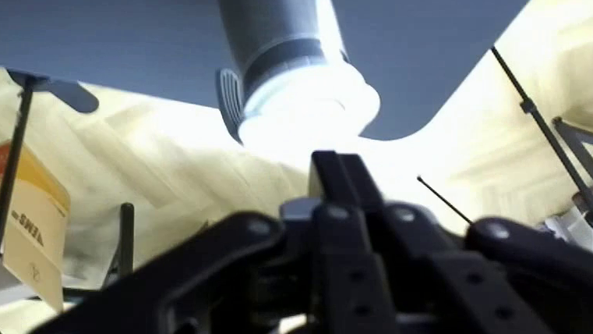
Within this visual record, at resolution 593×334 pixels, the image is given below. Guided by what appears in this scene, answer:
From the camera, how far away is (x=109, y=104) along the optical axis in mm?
1588

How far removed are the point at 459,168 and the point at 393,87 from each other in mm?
1458

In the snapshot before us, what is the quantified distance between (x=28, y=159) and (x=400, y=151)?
1.186 meters

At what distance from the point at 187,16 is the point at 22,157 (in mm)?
1252

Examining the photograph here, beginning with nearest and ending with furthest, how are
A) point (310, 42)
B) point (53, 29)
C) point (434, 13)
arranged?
point (310, 42) < point (53, 29) < point (434, 13)

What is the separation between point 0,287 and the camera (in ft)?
5.329

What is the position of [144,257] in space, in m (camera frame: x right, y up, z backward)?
(-0.583, -0.345, -2.168)

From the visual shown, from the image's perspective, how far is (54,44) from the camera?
563 millimetres

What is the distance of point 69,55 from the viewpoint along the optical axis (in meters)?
0.577

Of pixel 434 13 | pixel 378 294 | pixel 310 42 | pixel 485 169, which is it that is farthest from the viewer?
pixel 485 169

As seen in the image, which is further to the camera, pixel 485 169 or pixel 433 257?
pixel 485 169

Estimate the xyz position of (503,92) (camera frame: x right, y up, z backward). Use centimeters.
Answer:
(63.6, 23.4, -183.8)

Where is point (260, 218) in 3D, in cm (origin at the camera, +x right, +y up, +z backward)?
(-0.8, -1.1, -12.3)

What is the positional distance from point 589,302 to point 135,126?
164.6 cm

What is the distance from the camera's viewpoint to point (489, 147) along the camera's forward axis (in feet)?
6.640

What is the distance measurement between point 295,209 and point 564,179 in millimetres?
2314

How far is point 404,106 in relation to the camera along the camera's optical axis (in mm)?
729

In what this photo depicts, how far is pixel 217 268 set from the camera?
0.107m

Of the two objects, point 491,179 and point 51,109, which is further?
point 491,179

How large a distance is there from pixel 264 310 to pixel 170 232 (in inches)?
79.58

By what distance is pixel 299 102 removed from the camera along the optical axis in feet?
1.222

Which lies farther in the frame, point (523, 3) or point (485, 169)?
point (485, 169)

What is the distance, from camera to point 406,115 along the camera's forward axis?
74.2cm
